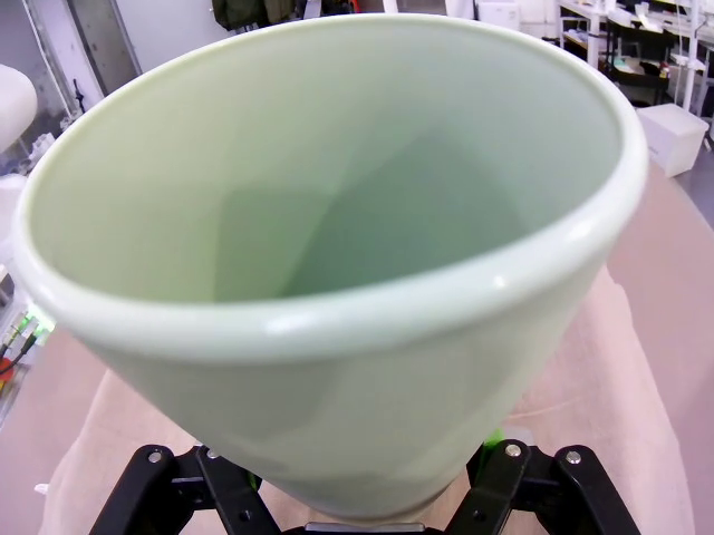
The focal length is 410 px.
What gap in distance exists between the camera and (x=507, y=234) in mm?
98

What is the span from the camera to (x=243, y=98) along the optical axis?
10.2 centimetres

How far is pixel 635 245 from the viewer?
244mm

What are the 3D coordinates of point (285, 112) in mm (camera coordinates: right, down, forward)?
(-22, -47, 107)

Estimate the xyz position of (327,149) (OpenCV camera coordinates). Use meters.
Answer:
(-0.010, -0.037, 0.114)

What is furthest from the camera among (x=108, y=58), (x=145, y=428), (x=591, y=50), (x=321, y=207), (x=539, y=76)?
(x=108, y=58)

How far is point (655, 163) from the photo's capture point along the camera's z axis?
314 mm

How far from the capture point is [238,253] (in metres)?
0.120

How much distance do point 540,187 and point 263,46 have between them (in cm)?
8.1

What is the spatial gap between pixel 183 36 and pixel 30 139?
5.836 feet

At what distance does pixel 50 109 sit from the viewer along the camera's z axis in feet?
7.442

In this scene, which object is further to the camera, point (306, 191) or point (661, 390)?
point (661, 390)

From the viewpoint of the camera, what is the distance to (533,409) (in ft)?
0.581

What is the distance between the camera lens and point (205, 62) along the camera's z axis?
0.093 metres

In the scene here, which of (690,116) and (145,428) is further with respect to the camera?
(690,116)

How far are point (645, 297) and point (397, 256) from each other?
18.9 cm

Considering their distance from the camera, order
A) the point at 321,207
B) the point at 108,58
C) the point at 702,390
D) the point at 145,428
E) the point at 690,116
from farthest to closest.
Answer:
the point at 108,58 > the point at 690,116 > the point at 145,428 > the point at 702,390 > the point at 321,207

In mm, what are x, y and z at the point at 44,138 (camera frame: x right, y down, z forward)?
(-2146, -932, 2012)

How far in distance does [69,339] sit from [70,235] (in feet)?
1.031

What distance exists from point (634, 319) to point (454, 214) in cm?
17.1

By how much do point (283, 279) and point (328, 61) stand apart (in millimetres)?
70

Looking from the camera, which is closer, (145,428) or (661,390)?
(661,390)

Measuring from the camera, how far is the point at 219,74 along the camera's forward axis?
9.6 cm
